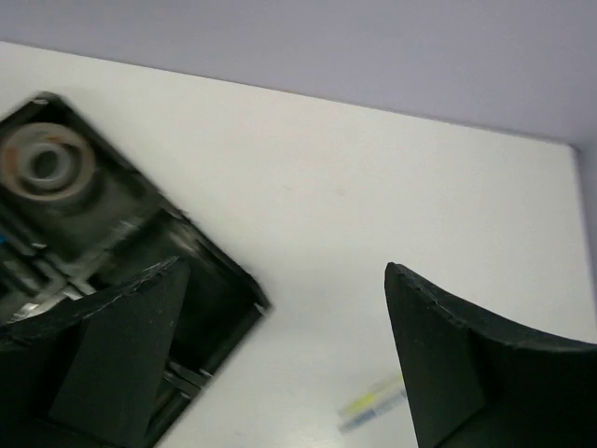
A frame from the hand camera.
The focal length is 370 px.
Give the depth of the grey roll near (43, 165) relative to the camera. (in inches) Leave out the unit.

15.2

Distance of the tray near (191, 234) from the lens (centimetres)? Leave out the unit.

38.5

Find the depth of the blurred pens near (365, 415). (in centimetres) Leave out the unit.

49.3

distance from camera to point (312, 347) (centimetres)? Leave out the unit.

48.5

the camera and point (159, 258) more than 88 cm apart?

No

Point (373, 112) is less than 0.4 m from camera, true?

No

